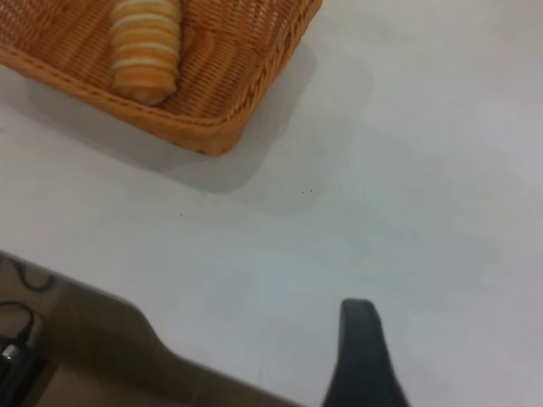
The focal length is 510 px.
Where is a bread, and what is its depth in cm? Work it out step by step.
Position in the image: (146, 25)
Endpoints: (113, 52), (178, 52)
Apparent size = 178 - 113 = 65 px
Actual size ~ 5.7 cm
Distance from the camera = focal length * actual size / apparent size = 510 * 5.7 / 65 = 44.7 cm
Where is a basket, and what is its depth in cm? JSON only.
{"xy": [240, 42], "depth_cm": 52.0}
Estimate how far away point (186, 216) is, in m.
0.45
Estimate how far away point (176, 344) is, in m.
0.41
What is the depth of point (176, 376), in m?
1.26
